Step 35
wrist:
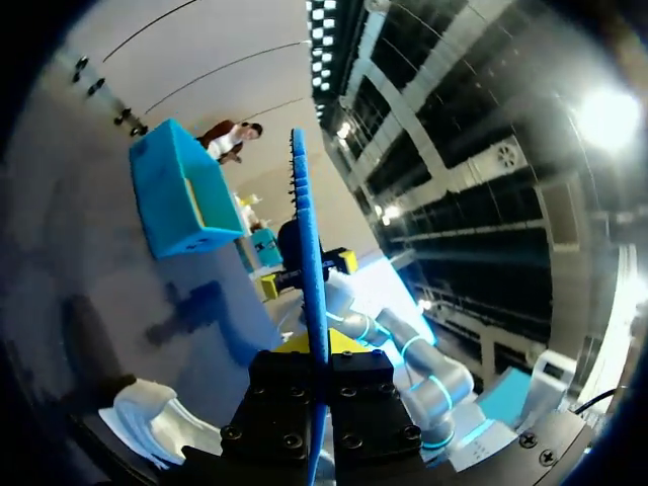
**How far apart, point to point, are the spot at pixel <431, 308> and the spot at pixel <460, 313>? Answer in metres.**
Around 1.01 m.

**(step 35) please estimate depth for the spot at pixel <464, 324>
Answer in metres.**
4.68 m.

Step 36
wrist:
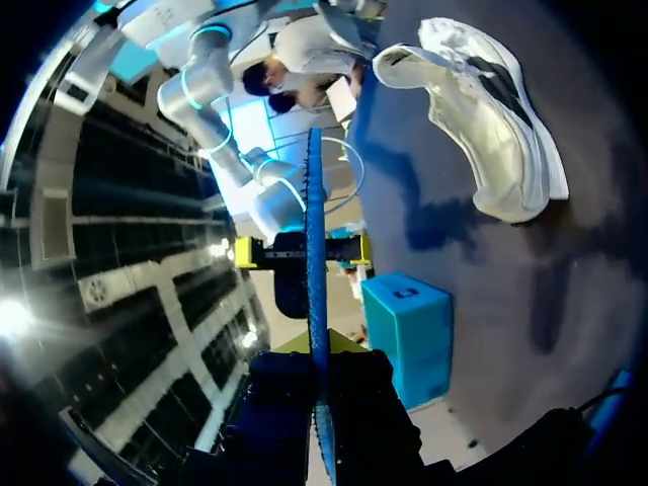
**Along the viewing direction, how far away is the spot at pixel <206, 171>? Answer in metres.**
That's 5.43 m.

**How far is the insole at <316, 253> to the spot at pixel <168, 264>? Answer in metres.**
roughly 5.03 m

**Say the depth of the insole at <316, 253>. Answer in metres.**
Close to 0.08 m.

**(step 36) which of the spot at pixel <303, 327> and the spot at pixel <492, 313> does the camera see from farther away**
Farther: the spot at pixel <303, 327>

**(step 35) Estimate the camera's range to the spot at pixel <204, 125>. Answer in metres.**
Around 1.75 m.

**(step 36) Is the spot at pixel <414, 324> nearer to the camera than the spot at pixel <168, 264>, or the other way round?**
I'd say the spot at pixel <414, 324>.

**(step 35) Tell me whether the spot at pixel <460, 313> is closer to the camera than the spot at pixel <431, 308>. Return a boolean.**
True

